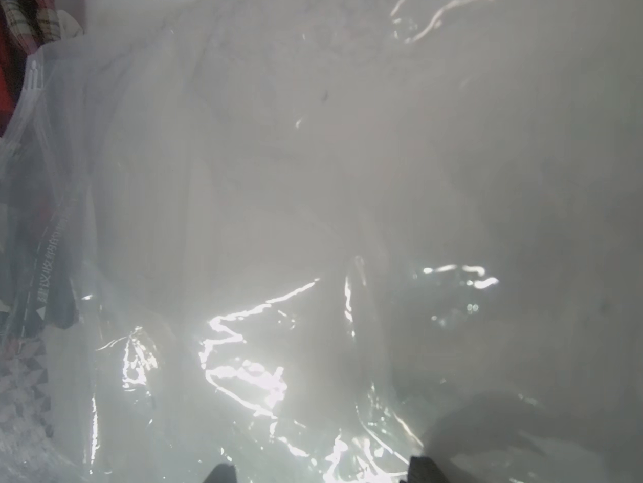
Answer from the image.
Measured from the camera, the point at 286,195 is 110 millimetres away.
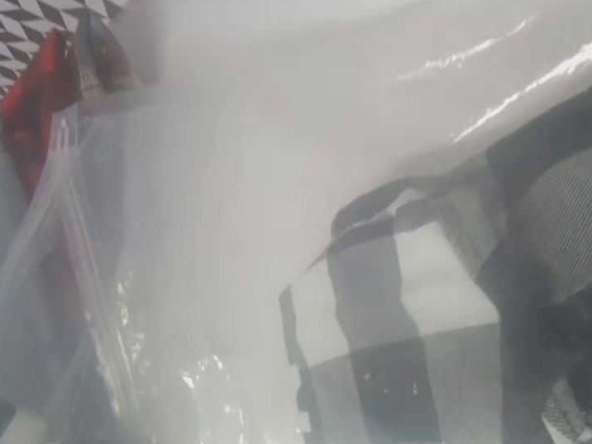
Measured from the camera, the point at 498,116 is 229 millimetres away.
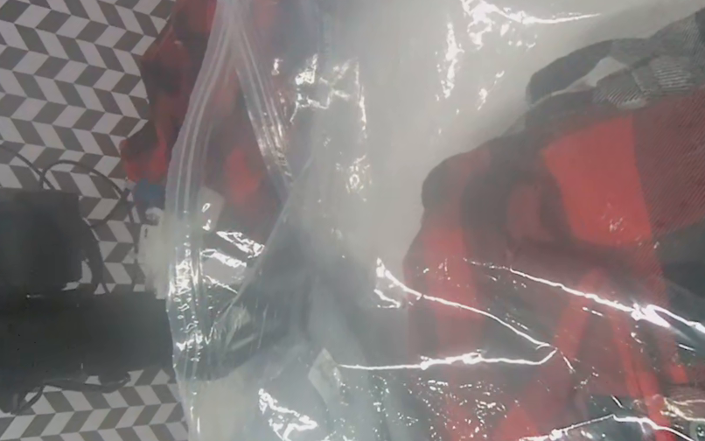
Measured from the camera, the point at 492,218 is 246 millimetres away.
